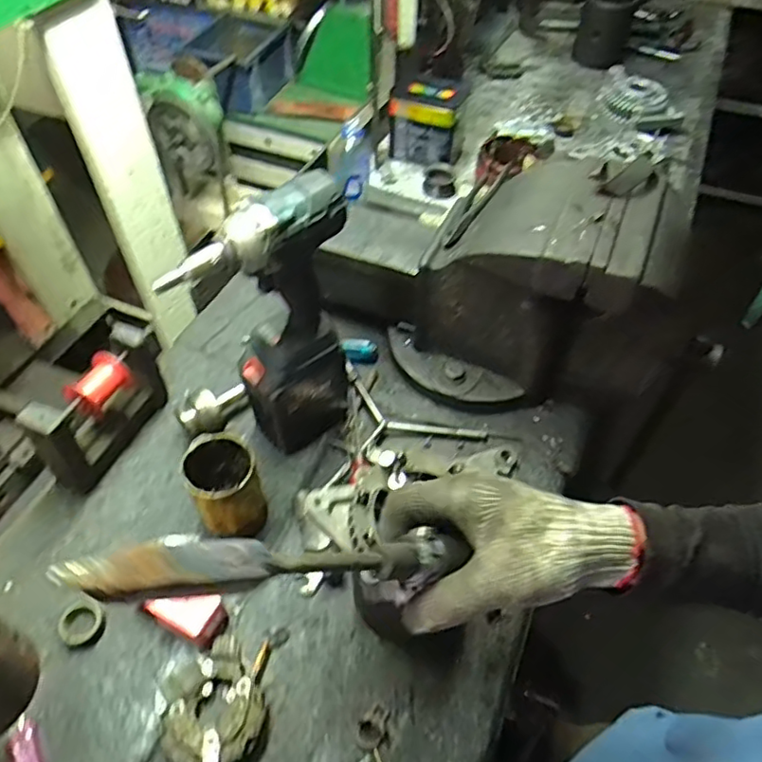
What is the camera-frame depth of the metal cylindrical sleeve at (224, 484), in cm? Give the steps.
Opposite edges: (209, 433), (238, 537)
Physical size across the view ≈ 11.8 cm
Apparent size = √((238 − 209)² + (537 − 433)²) = 108 px
Focal length ≈ 600 px
Distance = focal length × physical size ÷ apparent size = 600 × 11.8 ÷ 108 = 65.6 cm
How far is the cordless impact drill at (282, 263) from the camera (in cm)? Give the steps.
Opposite edges: (207, 244), (342, 422)
Physical size across the view ≈ 24.4 cm
Apparent size = √((342 − 207)² + (422 − 244)²) = 223 px
Distance = focal length × physical size ÷ apparent size = 600 × 24.4 ÷ 223 = 65.7 cm
